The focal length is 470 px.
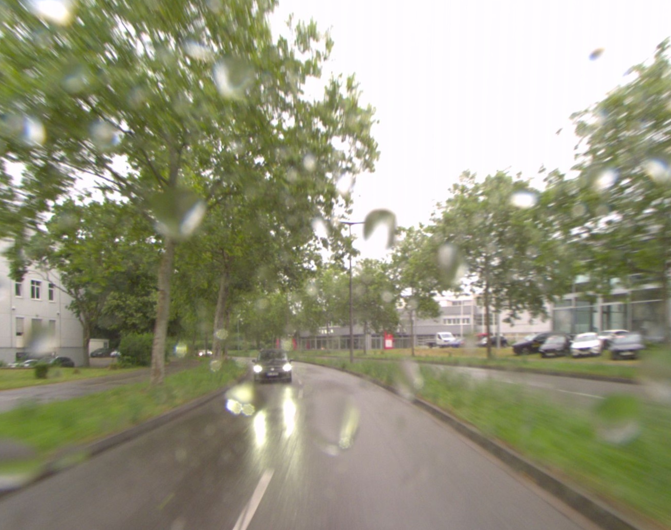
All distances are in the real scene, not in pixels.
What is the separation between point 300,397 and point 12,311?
42.1 metres

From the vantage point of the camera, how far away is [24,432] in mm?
8906

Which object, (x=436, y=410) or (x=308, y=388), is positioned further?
(x=308, y=388)

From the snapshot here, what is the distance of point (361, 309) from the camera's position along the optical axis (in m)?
63.3

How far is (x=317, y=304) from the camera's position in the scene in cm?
7415

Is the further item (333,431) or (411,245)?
(411,245)

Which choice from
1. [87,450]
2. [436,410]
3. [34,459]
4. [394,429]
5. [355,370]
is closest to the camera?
[34,459]

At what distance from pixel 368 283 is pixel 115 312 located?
96.9 ft

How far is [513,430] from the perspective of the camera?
6.65 meters

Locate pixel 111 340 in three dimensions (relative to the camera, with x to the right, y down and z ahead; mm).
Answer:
(-35257, 12122, 73736)

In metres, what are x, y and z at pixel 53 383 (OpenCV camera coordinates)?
(-12.64, 5.37, 20.69)

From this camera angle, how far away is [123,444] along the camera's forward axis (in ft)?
27.1

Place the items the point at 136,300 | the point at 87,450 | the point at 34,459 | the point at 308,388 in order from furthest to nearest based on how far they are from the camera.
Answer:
1. the point at 136,300
2. the point at 308,388
3. the point at 87,450
4. the point at 34,459

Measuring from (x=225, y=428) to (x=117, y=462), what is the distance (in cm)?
287

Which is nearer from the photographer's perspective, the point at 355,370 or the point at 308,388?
the point at 308,388

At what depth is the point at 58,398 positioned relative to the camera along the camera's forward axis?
15.2 meters

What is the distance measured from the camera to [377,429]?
8831 millimetres

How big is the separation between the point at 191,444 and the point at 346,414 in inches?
156

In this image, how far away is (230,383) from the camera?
66.5 feet

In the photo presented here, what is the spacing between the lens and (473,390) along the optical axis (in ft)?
34.4

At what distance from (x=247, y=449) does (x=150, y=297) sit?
49.9 meters

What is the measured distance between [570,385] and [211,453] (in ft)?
46.6

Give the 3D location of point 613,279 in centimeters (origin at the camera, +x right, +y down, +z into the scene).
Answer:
(1246, 70, 2070)
